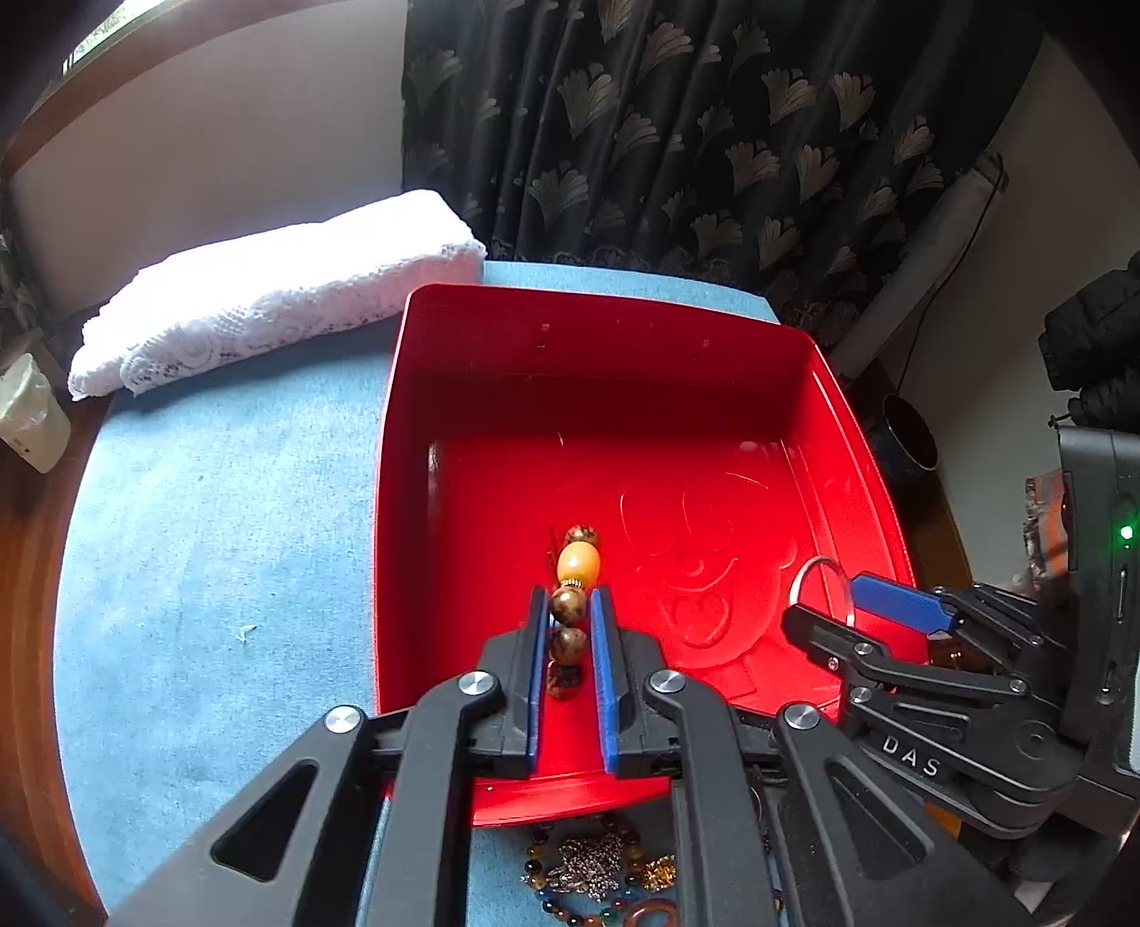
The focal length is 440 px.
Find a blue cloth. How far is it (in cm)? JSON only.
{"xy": [223, 516], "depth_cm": 18.1}
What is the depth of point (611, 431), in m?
0.259
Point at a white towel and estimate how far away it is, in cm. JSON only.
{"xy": [219, 304], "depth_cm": 19.8}
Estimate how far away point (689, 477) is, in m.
0.256
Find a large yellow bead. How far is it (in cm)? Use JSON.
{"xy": [579, 561], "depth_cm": 12.8}
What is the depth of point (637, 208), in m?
0.732
